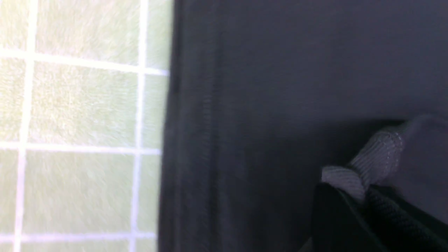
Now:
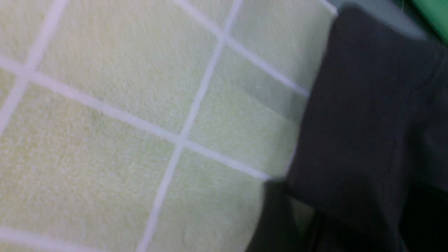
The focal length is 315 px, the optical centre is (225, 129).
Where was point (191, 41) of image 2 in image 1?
out of view
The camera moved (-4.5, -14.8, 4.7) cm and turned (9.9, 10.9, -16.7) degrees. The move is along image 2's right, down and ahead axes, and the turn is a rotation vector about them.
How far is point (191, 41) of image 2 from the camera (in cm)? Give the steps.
Match in image 1: out of view, so can't triangulate
Depth ≈ 10.4 cm
